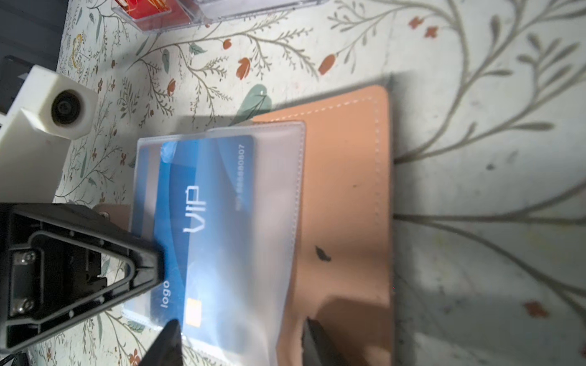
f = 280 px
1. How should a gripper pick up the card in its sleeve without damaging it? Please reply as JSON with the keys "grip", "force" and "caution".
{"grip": "pinch the sleeve by its edges", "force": "light", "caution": "avoid bending the card or scratching the sleeve"}
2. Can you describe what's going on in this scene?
A blue card marked "VIP" sits in a translucent sleeve on top of a tan, stitched item that looks like leather. They rest on a pale surface printed with vines, leaves and small orange-red flowers. Dark and white parts of a gripper reach in from the left, and something clear with a bit of red shows at the top edge.
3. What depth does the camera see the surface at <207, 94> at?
The depth is 16.9 centimeters.
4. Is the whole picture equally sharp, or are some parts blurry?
It's a little soft overall, and the tablecloth toward the right side looks blurrier than the middle.
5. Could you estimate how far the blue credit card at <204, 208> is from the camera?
Approximately 12.3 centimeters.
